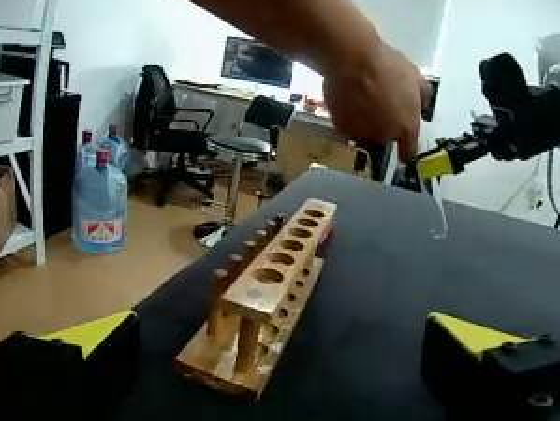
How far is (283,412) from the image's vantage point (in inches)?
10.32

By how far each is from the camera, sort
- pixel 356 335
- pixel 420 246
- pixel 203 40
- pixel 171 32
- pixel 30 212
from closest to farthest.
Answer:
pixel 356 335 < pixel 420 246 < pixel 30 212 < pixel 171 32 < pixel 203 40

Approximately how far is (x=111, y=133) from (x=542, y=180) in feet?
10.359

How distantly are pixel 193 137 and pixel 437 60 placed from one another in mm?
1829

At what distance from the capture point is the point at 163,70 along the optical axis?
250.1 cm

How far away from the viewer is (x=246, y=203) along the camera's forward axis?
2766 mm

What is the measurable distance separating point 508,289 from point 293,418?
1.371ft

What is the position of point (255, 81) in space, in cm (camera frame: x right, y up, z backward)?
(-19.0, 99.7, -293.6)

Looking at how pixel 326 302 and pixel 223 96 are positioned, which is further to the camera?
pixel 223 96

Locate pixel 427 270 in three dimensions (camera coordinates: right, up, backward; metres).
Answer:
(0.213, -0.089, -0.539)

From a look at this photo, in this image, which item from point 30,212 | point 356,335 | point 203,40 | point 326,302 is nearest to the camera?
point 356,335

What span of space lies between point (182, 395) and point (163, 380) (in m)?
0.020

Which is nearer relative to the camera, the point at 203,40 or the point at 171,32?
the point at 171,32

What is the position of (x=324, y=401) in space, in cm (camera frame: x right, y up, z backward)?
(3.4, -14.9, -28.0)

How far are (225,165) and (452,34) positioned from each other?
2.123 m

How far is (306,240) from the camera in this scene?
1.163ft

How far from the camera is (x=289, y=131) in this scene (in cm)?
181.5

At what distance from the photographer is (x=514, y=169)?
268.6 cm

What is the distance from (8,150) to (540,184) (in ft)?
11.216

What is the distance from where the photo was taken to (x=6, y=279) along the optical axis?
1355mm

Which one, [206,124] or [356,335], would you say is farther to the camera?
[206,124]

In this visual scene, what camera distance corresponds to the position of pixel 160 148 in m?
2.369

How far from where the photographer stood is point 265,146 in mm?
1911
